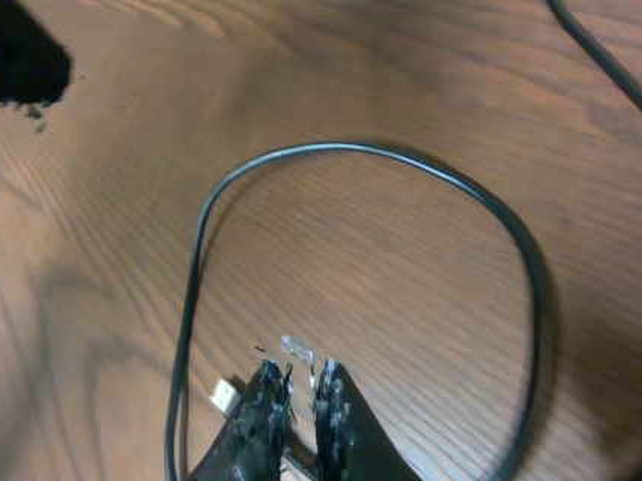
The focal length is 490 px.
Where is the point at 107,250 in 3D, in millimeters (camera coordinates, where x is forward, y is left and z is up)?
(310, 140, -6)

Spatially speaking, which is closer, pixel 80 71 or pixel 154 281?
pixel 154 281

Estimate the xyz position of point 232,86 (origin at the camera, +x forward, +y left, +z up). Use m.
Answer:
(0.310, 0.058, 0.100)

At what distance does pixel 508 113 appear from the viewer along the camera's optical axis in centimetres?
20.8

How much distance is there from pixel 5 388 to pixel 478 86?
0.338 m

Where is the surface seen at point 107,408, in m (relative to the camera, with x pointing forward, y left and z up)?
(0.258, 0.116, -0.091)

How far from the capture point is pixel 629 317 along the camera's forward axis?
0.161m

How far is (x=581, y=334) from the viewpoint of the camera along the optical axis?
16.6 centimetres

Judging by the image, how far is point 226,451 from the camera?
0.216ft

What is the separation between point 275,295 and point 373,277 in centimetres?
5.0

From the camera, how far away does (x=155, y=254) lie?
0.286m

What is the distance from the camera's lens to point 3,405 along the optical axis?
0.999 ft

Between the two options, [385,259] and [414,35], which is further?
[414,35]

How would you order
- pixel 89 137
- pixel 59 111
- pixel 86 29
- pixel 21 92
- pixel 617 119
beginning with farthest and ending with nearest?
pixel 86 29 > pixel 59 111 > pixel 89 137 > pixel 617 119 > pixel 21 92

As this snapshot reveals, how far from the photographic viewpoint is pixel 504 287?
183 mm

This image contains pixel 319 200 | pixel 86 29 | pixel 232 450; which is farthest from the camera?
pixel 86 29

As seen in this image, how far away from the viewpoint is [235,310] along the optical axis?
0.240 meters

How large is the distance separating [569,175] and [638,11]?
0.074m

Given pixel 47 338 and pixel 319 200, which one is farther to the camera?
pixel 47 338

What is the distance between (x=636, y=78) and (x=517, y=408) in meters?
0.129

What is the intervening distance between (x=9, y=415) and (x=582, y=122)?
353 millimetres

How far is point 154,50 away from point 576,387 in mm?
365

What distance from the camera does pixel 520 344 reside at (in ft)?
0.568
